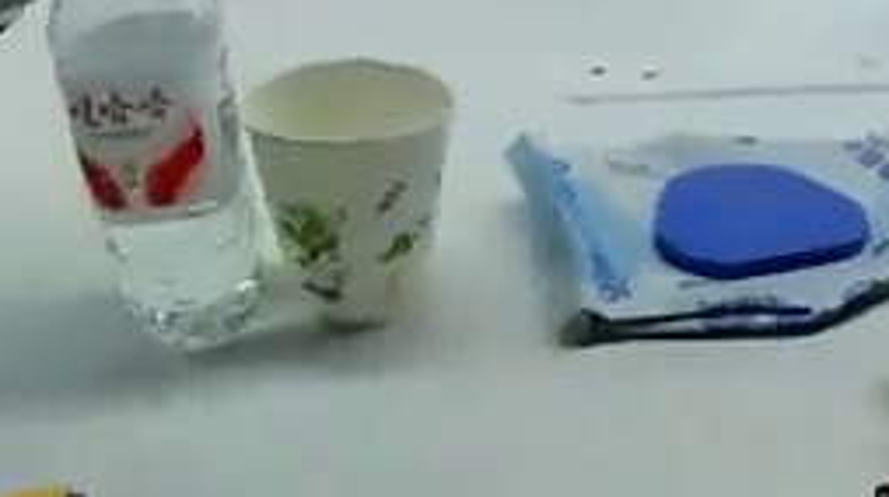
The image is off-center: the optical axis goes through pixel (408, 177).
[request] Estimate where the upright bottle is relative to the camera in 3D, returning x, y, z in inches with axes x right, y down, z forward.
[reply] -3.6, -0.7, 8.0
[request] What translation vector, in inches, points from the camera to the open cup? Axes: x right, y down, z forward.
[reply] -1.4, 0.0, 9.1
